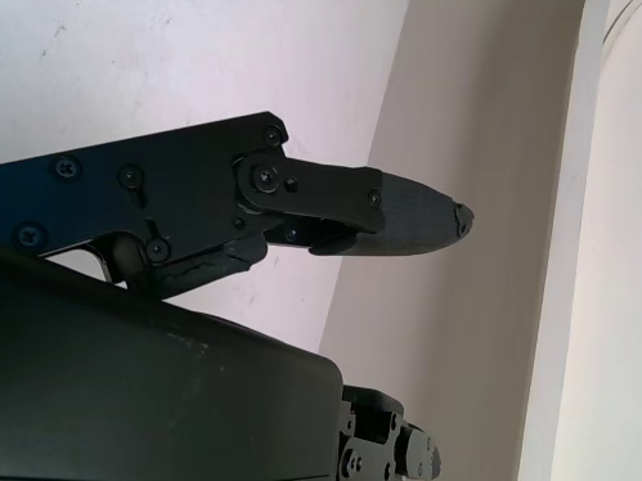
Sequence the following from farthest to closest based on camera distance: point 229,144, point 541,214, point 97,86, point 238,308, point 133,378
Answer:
point 541,214
point 238,308
point 97,86
point 229,144
point 133,378

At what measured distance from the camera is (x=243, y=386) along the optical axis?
76 millimetres

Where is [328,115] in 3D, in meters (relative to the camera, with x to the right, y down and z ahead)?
(0.007, -0.114, 0.459)

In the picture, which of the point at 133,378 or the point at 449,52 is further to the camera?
the point at 449,52

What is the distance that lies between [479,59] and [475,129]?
0.108m

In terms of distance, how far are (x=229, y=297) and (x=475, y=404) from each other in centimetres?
40.9

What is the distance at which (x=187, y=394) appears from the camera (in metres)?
0.069

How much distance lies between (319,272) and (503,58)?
1.506ft

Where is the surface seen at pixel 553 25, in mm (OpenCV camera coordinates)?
(332, -308, 726)

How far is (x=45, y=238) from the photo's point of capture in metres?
0.069

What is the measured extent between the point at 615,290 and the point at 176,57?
0.607 metres

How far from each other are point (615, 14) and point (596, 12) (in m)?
0.122

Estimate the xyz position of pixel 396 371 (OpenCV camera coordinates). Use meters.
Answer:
(0.099, 0.172, 0.671)

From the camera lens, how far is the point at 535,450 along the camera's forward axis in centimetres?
49.3

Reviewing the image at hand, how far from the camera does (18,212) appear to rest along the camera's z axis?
0.221 feet

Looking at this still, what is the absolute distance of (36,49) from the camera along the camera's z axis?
208mm

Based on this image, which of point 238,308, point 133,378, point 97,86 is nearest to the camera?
point 133,378

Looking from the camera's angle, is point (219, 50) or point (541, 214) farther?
point (541, 214)

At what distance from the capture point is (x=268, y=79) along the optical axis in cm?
36.4

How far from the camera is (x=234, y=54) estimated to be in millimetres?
326

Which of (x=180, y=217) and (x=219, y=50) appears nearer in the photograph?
(x=180, y=217)

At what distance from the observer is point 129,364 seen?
6.3 cm

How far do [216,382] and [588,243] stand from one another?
0.696m
